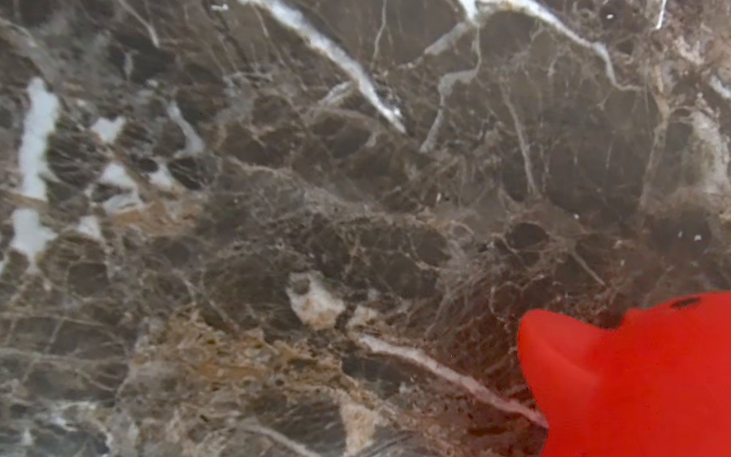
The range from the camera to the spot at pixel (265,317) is 13.7 centimetres.
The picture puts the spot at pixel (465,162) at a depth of 15.9 centimetres.
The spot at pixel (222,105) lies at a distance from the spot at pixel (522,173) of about 9.3 centimetres.
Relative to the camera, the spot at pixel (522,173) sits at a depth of 16.5 centimetres.
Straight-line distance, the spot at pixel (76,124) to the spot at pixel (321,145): 5.9 centimetres.
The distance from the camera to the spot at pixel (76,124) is 13.2 centimetres.
